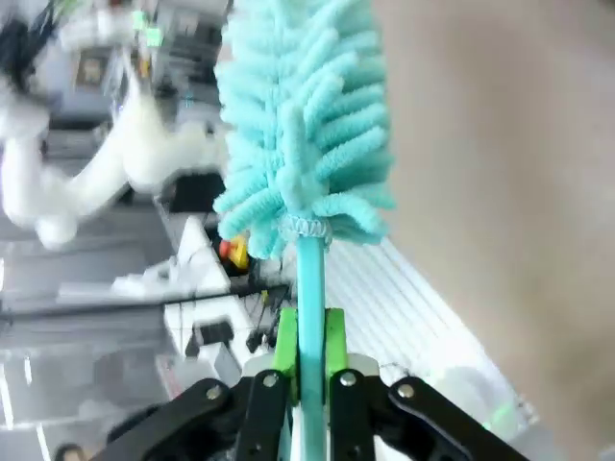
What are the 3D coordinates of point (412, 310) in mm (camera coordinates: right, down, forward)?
(199, 140, 630)

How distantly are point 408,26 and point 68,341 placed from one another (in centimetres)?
382.8

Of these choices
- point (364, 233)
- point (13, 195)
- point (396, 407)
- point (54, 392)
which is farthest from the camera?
point (54, 392)

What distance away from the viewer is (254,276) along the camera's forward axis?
40.94 inches

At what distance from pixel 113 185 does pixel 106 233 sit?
3.79 meters

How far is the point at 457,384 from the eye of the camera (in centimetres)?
54.4

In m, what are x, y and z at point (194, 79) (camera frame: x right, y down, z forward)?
(-0.819, -1.142, 2.245)

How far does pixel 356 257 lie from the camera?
73.8 cm

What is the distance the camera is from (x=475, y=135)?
0.39 meters

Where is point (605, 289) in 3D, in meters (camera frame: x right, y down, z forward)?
(0.324, 0.057, 0.274)

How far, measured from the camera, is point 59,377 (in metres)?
2.57

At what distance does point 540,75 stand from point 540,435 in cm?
56.2

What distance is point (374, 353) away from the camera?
2.309 ft

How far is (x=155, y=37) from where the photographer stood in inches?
68.71

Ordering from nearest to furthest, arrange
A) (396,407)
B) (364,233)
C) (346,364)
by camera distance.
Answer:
(396,407) → (346,364) → (364,233)

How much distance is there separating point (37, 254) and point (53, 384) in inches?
64.81

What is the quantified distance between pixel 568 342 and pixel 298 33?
1.351 feet

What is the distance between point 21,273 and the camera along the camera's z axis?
3043mm

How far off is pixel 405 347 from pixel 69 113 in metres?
4.51

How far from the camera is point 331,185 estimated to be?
0.401 ft

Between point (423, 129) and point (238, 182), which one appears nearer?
point (238, 182)

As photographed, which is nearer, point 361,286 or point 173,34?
point 361,286

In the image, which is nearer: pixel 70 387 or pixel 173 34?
pixel 173 34
